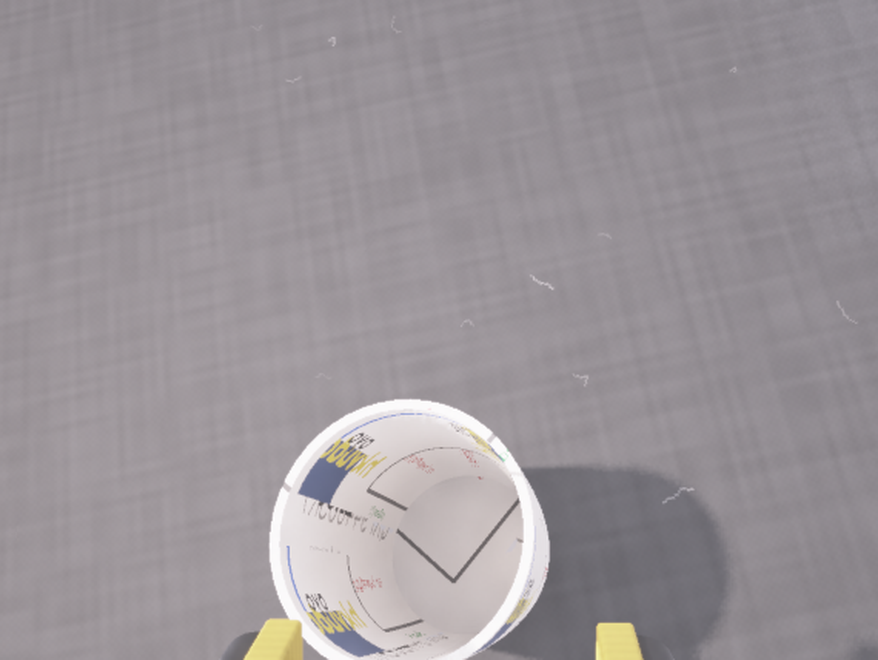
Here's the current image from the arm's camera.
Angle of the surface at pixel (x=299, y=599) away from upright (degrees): 1 deg
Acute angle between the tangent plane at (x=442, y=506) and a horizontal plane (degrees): 0 deg
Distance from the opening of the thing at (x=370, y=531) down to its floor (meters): 0.095 m
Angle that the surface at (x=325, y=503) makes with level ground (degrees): 89 deg
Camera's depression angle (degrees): 70 deg
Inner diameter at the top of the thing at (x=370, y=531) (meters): 0.056 m
